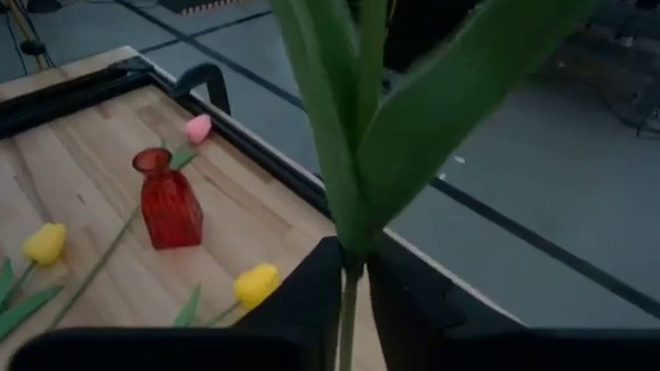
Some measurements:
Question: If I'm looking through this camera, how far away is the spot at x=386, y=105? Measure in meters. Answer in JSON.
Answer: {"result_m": 0.09}

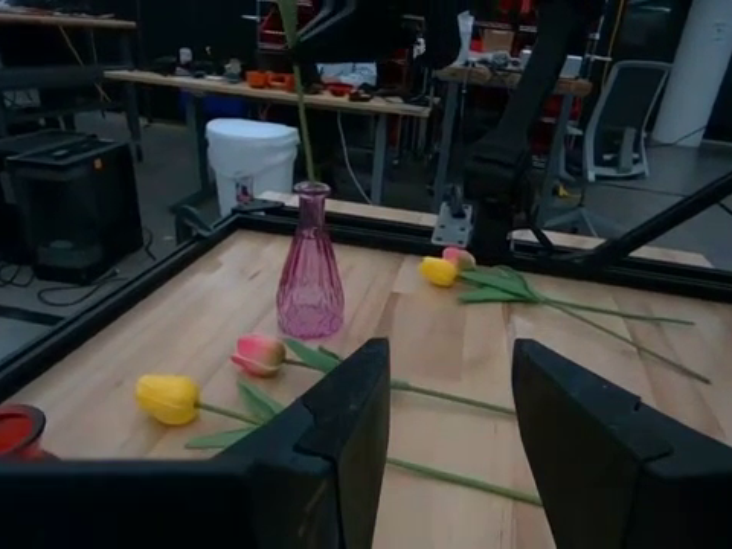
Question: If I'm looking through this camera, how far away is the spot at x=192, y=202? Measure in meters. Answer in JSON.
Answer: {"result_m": 3.17}

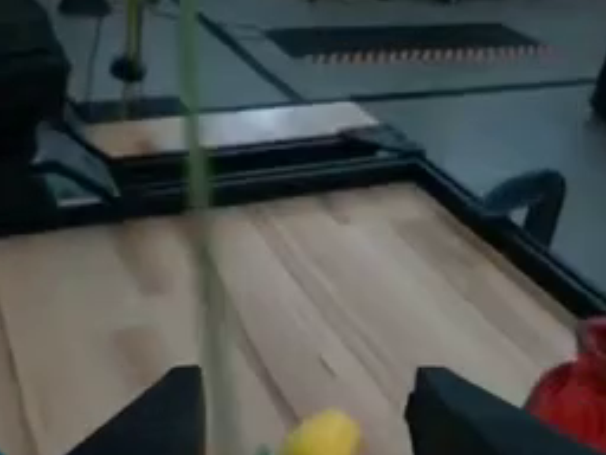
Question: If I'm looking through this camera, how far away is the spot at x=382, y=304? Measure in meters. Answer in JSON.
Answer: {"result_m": 0.55}

